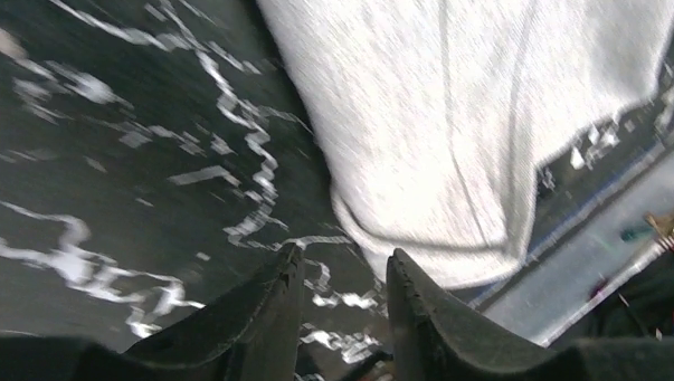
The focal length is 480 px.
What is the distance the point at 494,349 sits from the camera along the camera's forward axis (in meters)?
0.071

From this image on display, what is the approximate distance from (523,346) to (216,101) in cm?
10.6

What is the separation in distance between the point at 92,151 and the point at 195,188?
3.6 centimetres

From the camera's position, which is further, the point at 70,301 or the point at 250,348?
the point at 70,301

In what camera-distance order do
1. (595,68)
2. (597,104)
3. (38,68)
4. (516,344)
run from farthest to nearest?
(597,104), (595,68), (38,68), (516,344)

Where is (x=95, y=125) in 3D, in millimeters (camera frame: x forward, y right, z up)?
(127, -63, 17)

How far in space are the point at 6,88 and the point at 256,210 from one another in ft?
0.298

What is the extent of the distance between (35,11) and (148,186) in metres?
0.059

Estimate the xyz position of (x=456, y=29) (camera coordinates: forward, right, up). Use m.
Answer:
(0.157, 0.039, 0.053)

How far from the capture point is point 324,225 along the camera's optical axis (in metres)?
0.213

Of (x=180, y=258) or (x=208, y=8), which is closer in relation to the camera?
(x=208, y=8)

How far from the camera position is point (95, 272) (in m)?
0.161

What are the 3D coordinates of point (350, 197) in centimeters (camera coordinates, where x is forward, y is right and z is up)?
(18.9, 0.5, -0.3)

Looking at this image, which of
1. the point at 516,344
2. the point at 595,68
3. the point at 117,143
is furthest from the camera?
the point at 595,68

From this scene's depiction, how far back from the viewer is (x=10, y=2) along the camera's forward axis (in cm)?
9.9

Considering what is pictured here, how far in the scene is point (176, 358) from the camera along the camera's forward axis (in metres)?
0.065

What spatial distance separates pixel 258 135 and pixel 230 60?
3.0 cm

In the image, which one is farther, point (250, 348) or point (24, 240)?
point (24, 240)

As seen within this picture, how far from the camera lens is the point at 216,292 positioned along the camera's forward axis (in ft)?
0.671

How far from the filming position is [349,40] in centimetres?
13.6

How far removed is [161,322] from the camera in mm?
199

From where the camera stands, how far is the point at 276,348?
0.096 metres

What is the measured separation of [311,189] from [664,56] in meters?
0.234
